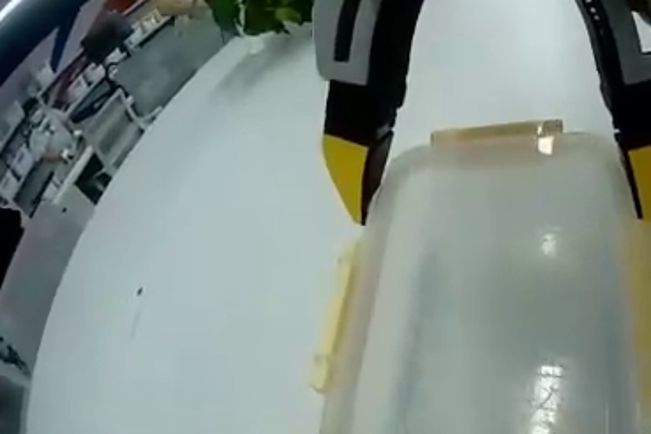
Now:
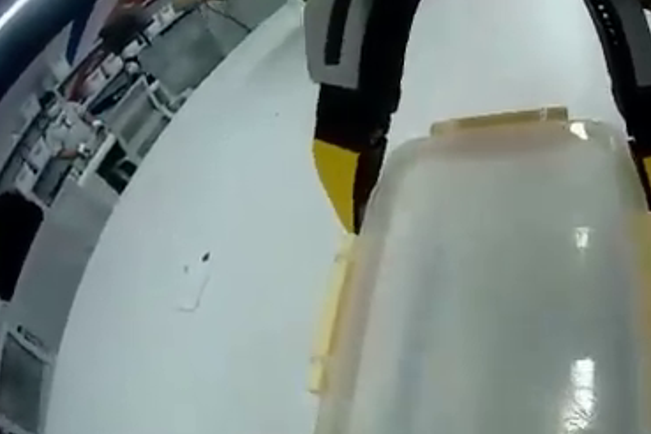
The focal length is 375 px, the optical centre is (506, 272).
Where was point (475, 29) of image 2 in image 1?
hidden
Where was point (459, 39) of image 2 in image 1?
hidden
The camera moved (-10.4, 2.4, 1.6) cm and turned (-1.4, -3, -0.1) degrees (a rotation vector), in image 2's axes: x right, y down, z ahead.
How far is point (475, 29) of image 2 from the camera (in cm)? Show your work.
Match in image 1: hidden, so can't triangulate
Depth by eye: about 36.8 cm
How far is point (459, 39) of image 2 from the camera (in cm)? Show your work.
Match in image 1: hidden, so can't triangulate
Depth by eye: about 36.0 cm
